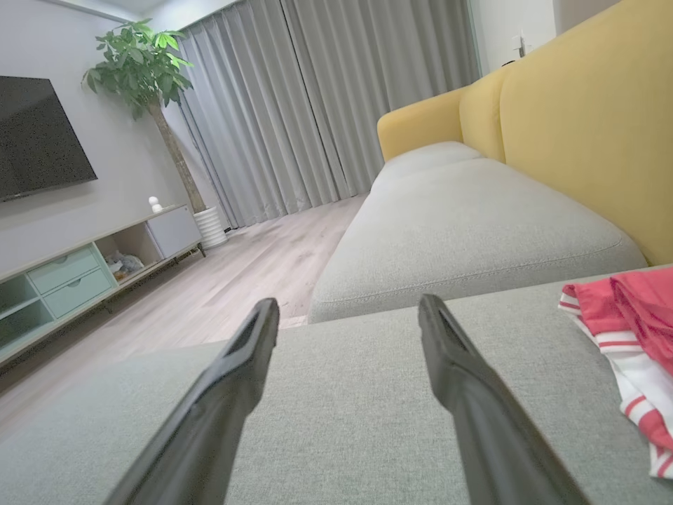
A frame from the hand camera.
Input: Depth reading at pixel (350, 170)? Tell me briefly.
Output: Roughly 3.70 m.
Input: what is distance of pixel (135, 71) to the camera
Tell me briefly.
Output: That's 2.85 m.
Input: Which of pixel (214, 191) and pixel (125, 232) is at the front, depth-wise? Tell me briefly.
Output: Looks like pixel (125, 232).
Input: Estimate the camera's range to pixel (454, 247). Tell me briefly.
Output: Roughly 0.60 m.
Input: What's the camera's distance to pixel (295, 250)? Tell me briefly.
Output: I'd estimate 2.38 m.
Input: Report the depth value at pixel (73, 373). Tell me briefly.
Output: 1.53 m.
